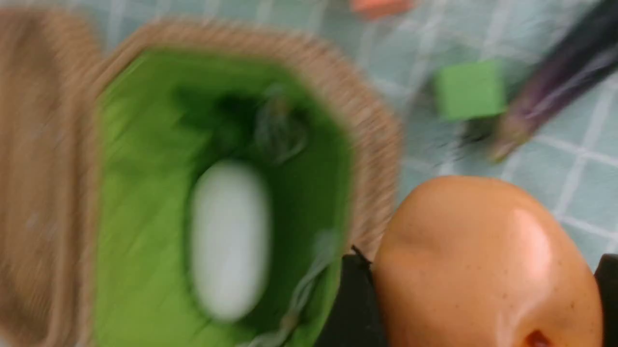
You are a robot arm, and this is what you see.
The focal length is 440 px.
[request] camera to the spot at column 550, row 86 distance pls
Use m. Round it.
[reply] Approx. 0.27 m
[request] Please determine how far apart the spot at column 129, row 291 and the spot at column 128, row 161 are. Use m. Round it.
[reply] Approx. 0.08 m
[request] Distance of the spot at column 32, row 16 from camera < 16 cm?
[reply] No
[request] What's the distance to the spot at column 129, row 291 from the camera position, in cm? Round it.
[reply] Approx. 28 cm
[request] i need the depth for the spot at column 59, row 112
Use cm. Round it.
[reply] Approx. 34 cm
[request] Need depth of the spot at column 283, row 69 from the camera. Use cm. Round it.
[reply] Approx. 20 cm
